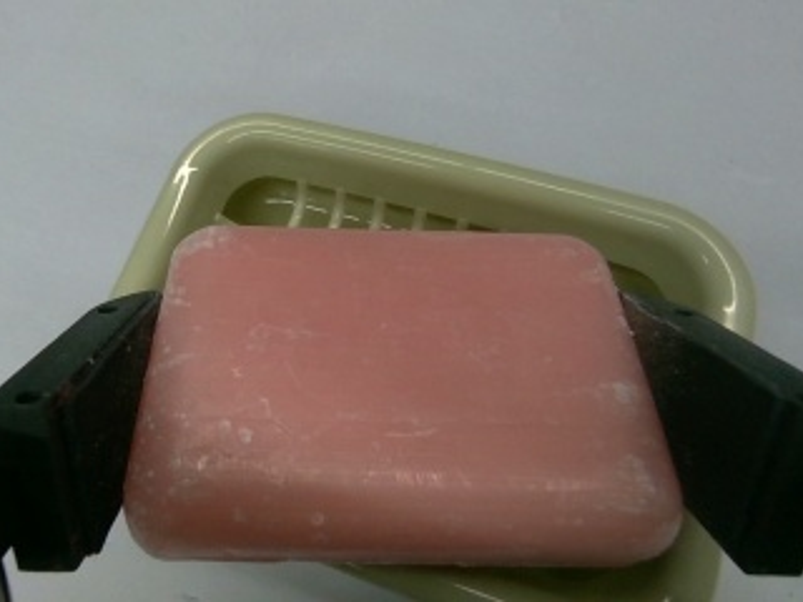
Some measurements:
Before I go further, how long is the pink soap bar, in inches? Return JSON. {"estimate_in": 2.7}
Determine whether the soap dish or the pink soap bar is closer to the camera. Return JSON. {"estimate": "pink soap bar"}
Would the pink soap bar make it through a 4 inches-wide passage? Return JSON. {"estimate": true}
